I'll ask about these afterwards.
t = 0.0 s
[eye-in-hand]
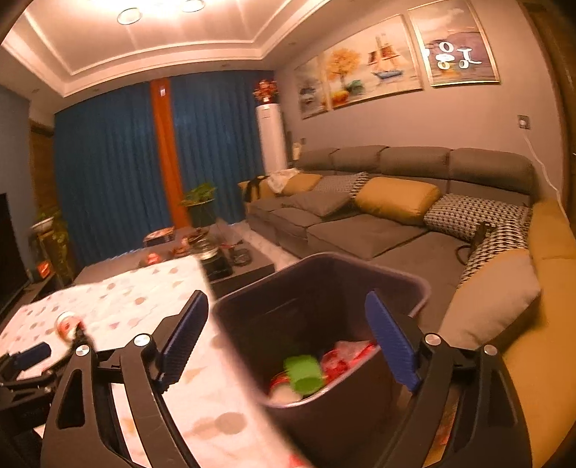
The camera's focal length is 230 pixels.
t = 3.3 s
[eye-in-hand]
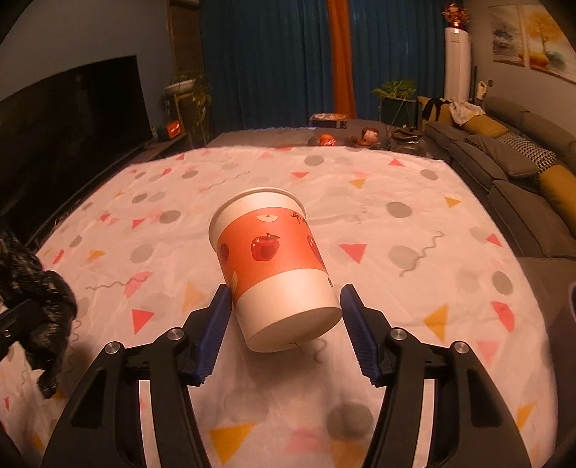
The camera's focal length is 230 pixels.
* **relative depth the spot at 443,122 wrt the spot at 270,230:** 1.67 m
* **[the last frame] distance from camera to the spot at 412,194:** 0.27 m
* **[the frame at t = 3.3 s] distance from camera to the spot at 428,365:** 0.06 m
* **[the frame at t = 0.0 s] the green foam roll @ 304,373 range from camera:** 0.31 m
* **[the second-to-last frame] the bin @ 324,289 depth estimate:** 0.41 m
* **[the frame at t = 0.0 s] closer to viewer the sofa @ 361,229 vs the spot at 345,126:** the sofa @ 361,229
